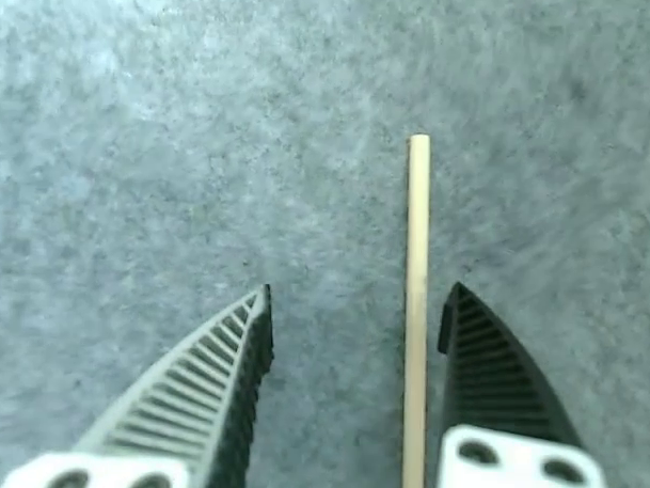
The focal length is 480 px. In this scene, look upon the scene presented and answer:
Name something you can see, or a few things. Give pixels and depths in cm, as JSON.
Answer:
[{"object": "lone chopstick", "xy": [417, 263], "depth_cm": 14.4}]

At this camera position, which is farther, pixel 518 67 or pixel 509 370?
pixel 518 67

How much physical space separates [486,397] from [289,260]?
0.07m

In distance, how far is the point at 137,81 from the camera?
0.429ft

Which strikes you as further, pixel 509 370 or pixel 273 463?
pixel 273 463

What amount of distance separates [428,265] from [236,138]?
0.07m

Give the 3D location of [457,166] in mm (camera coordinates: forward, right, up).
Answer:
(145, 39, 23)

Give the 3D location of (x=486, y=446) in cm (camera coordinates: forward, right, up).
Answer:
(7.7, 2.5, -3.2)

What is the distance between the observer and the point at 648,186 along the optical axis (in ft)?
0.50

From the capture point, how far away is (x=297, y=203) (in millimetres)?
140

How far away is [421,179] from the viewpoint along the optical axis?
142mm

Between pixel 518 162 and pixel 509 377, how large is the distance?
0.07 meters

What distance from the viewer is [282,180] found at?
0.14 metres

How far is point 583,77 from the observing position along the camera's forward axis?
14.8cm

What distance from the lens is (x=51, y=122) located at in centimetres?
12.9

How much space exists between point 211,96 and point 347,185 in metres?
0.04

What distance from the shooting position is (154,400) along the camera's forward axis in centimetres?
9.1
